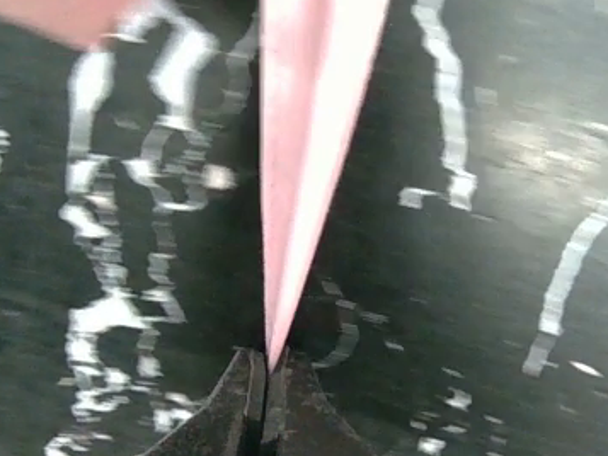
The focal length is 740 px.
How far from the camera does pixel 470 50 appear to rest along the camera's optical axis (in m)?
0.119

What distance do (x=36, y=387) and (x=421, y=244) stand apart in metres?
0.091

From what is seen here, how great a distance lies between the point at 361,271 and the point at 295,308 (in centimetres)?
1.5

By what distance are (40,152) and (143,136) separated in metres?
0.020

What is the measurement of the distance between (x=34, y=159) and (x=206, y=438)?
6.9 cm

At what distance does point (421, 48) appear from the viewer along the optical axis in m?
0.120

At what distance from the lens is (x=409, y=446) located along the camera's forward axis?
0.510 feet

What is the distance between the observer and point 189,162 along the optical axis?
0.134 m

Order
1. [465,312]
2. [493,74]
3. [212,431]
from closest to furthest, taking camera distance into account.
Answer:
[212,431] < [493,74] < [465,312]

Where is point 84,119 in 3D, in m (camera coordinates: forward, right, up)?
(0.133, -0.039, 0.019)

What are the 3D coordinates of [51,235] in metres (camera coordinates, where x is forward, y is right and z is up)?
(0.144, -0.049, -0.002)

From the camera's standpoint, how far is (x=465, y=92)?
122 mm

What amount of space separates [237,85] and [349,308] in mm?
47

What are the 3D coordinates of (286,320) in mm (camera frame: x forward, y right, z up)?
(145, -3, -18)

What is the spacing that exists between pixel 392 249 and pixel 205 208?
0.116ft

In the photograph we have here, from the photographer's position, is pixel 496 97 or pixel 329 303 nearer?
pixel 496 97

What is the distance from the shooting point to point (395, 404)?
0.152 meters

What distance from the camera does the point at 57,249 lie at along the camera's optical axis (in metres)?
0.145

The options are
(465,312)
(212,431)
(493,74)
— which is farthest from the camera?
(465,312)

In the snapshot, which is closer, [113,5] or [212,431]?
[212,431]

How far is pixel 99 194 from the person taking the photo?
0.139 m

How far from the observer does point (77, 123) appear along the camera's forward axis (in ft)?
0.437

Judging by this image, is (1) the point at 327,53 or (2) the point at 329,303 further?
(2) the point at 329,303
